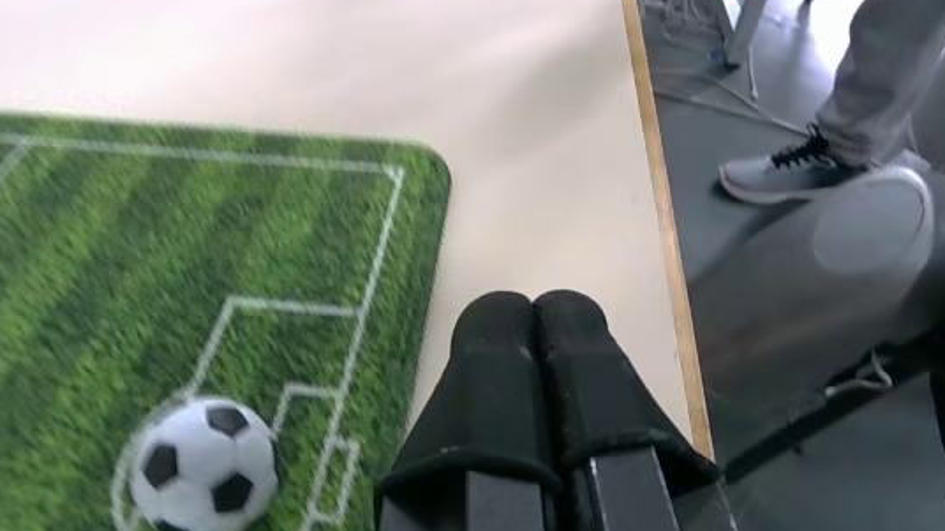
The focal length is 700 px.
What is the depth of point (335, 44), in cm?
23.6
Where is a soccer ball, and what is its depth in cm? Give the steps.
Pixel: (203, 471)
Edge pixels: (133, 471), (275, 471)
Apparent size = 275 - 133 = 142 px
Actual size: about 2.3 cm
Distance from the camera = focal length * actual size / apparent size = 700 * 2.3 / 142 = 11.3 cm
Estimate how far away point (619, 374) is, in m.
0.075
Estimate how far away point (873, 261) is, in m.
0.346
